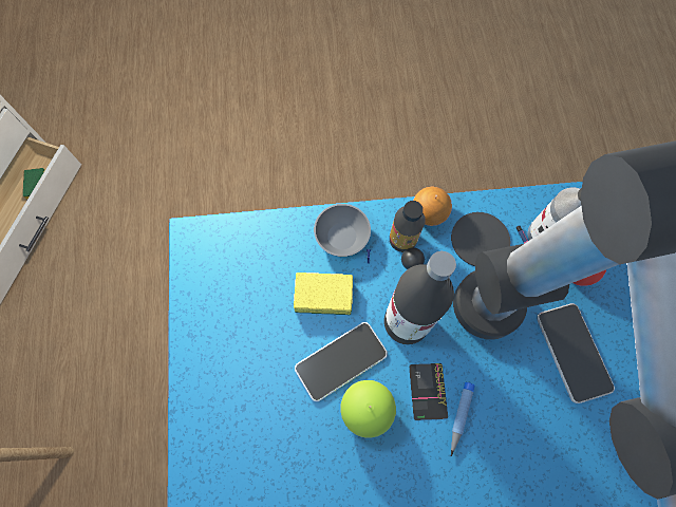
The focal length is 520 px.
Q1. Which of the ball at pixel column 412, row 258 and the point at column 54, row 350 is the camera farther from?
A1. The point at column 54, row 350.

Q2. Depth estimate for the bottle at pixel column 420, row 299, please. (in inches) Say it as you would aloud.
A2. Twenty-six inches.

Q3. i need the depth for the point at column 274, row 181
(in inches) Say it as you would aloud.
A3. Sixty-seven inches.

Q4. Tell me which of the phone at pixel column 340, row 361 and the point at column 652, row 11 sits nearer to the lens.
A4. The phone at pixel column 340, row 361.

